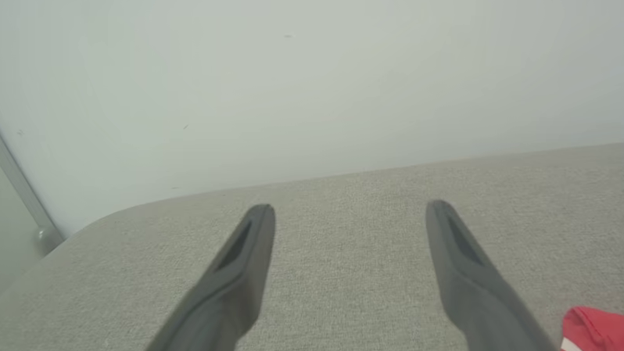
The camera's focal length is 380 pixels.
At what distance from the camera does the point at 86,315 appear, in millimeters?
342
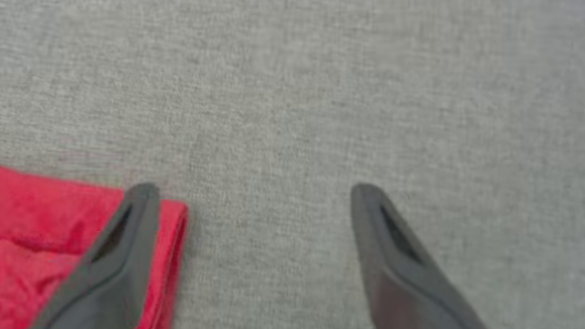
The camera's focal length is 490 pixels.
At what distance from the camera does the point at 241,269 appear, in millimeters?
163
